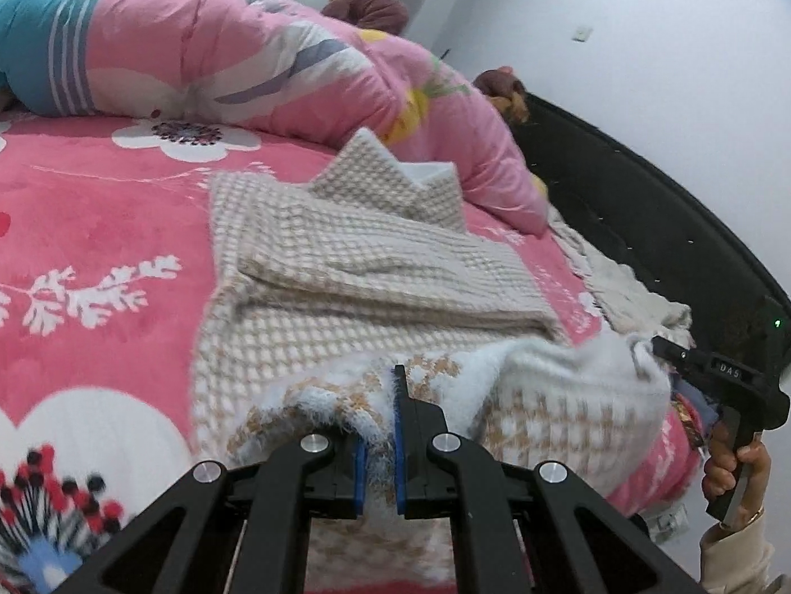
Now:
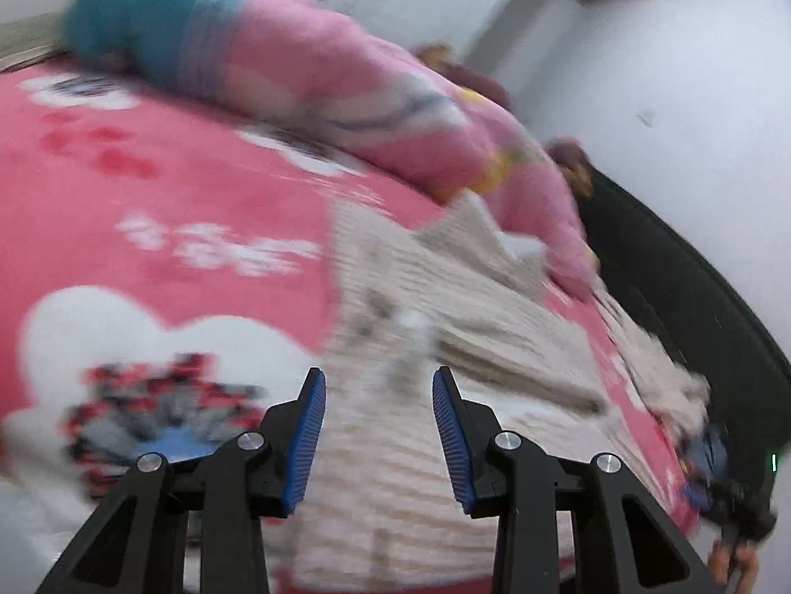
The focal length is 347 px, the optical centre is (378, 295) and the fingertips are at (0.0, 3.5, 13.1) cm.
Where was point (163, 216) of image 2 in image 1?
[12, 278]
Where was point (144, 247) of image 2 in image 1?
out of view
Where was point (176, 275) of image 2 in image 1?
[20, 352]
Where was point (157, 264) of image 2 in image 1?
[4, 344]
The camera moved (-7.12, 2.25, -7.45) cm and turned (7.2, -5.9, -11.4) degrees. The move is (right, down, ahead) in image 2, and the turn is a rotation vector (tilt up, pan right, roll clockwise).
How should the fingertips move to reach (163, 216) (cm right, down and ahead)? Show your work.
In image 1: (12, 278)
Lens distortion: too large to triangulate
Depth ≈ 25.1 cm
Right of the camera ≈ -18.5 cm
Down from the camera ≈ -6.8 cm
Offset = (right, down, depth) - fingertips = (-18.5, -6.8, 25.1) - (0.0, 3.5, 13.1) = (-18.5, -10.3, 12.0) cm
Between the fingers? no
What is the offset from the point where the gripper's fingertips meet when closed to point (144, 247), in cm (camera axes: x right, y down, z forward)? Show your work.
In image 1: out of view, so can't triangulate
Depth ≈ 21.7 cm
Right of the camera ≈ -17.7 cm
Down from the camera ≈ -3.6 cm
Offset = (right, down, depth) - fingertips = (-17.7, -3.6, 21.7) - (0.0, 3.5, 13.1) = (-17.7, -7.1, 8.6) cm
Between the fingers? no
